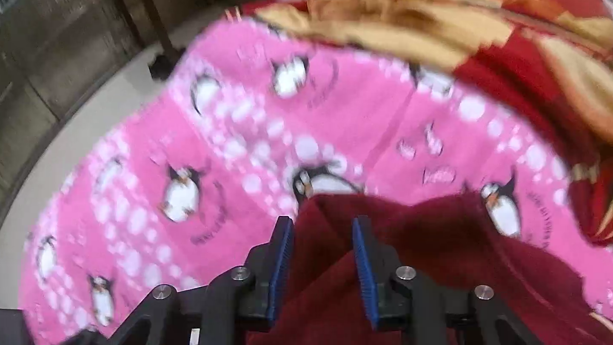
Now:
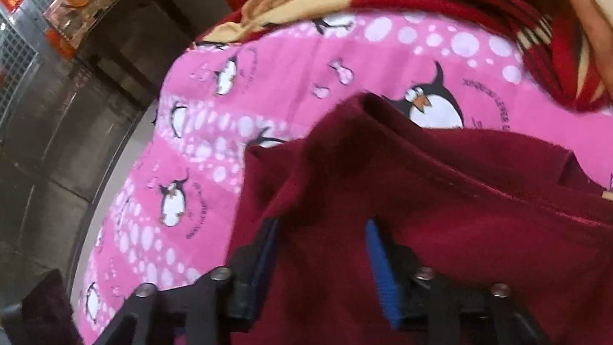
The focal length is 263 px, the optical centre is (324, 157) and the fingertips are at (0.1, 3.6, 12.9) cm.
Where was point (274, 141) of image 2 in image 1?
[341, 182]
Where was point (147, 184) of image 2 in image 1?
[150, 156]
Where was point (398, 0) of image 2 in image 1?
[497, 88]
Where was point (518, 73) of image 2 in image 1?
[563, 198]
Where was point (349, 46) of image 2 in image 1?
[443, 113]
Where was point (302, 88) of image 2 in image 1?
[387, 137]
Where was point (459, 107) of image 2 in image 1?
[520, 216]
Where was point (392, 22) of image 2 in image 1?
[485, 107]
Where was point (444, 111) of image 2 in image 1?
[509, 216]
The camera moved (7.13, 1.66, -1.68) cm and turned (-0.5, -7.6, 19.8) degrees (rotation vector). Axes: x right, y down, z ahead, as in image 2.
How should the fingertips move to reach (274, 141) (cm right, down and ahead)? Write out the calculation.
Match in image 1: (341, 182)
Lens distortion: small
Without the rotation = (341, 182) rotated by (0.5, 7.6, -19.8) degrees = (383, 167)
Parallax in x = 383 − 274 = 109 px
Pixels from centre = 383 − 324 = 59 px
Depth = (focal length × move right − pixels from centre × move ahead) ÷ parallax = (263 × 7.13 − 59 × (-1.68)) ÷ 109 = (1875.19 − (-99.12)) ÷ 109 = 1974.31 ÷ 109 = 18.1 cm
Right of the camera = (x − centre x) × depth ÷ focal length = (274 − 324) × 18.1 ÷ 263 = -3.4 cm
Down from the camera = (y − centre y) × depth ÷ focal length = (141 − 157) × 18.1 ÷ 263 = -1.1 cm
Offset = (right, down, depth) − fingertips = (-3.4, -1.1, 18.1) − (0.1, 3.6, 12.9) = (-3.5, -4.7, 5.2) cm
Between the fingers? no
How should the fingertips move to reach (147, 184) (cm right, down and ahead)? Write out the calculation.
Match in image 1: (150, 156)
Lens distortion: too large to triangulate
Estimated depth ≈ 24.0 cm
Right of the camera ≈ -19.5 cm
Down from the camera ≈ 3.0 cm
Offset = (right, down, depth) − fingertips = (-19.5, 3.0, 24.0) − (0.1, 3.6, 12.9) = (-19.6, -0.6, 11.1) cm
Between the fingers? no
